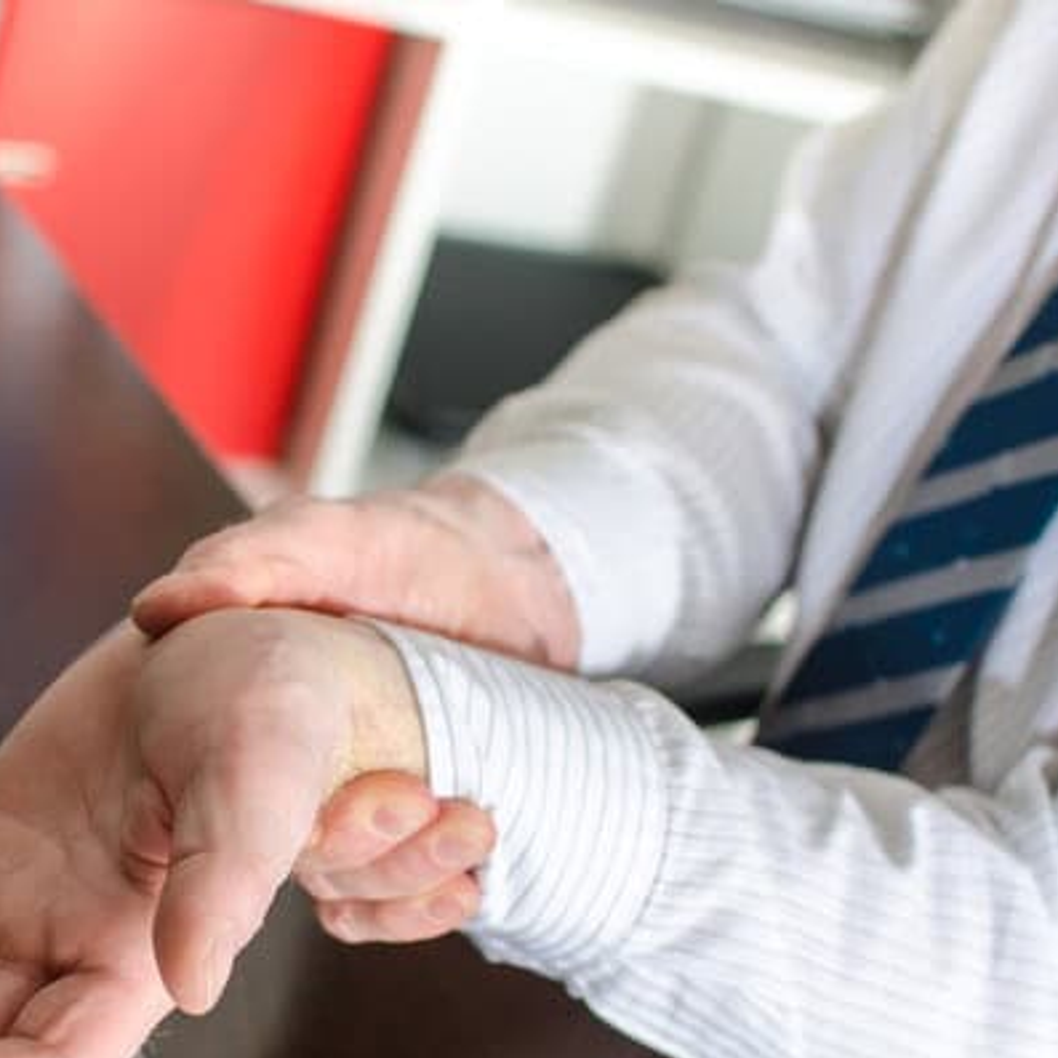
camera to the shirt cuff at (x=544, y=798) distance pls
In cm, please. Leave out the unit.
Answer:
99.3
